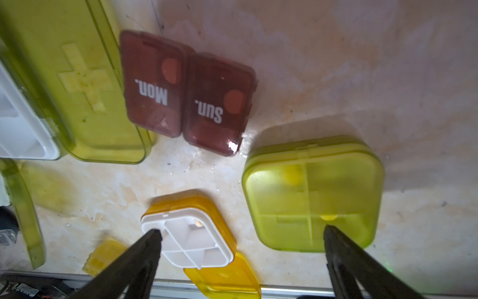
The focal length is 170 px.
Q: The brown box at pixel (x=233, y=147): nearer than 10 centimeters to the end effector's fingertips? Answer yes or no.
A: Yes
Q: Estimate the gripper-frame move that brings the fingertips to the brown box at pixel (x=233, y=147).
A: 0.4 centimeters to the left, 5.1 centimeters up, 1.1 centimeters forward
